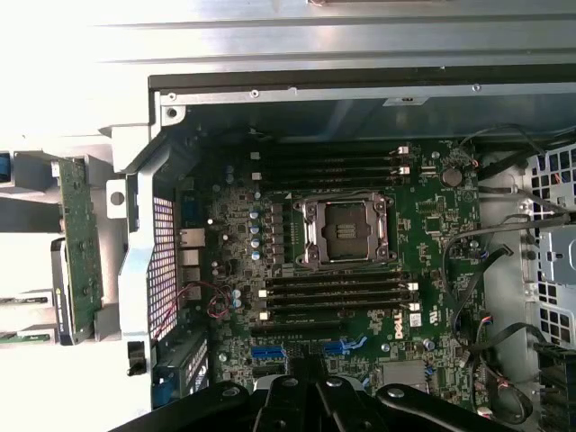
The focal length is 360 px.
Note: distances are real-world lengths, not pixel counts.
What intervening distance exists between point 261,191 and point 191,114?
137 millimetres

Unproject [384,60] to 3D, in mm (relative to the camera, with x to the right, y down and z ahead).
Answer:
(107, -175, 387)

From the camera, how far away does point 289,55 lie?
385 mm

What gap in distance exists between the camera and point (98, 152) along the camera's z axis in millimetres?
375

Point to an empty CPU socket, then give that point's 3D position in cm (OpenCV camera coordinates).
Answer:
[346,230], at (6.0, 1.1, 36.0)

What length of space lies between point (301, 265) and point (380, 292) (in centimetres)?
8.5

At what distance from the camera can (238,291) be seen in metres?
0.35

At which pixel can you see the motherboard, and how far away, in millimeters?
[433, 225], 366 millimeters

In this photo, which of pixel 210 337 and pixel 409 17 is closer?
pixel 210 337

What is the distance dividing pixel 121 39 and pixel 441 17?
35.4 cm

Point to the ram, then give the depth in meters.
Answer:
(79, 243), 0.312 meters

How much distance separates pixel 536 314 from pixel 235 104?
1.226 ft

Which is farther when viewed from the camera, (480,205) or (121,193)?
(480,205)

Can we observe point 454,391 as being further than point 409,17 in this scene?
No

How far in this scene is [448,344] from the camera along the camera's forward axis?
0.36 metres

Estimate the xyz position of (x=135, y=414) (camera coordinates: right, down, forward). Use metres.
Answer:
(-0.089, 0.114, 0.205)

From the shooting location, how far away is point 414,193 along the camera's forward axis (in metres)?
0.37

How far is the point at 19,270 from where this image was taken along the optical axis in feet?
1.18

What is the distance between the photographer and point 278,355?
351mm

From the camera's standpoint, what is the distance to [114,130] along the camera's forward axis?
0.703 feet
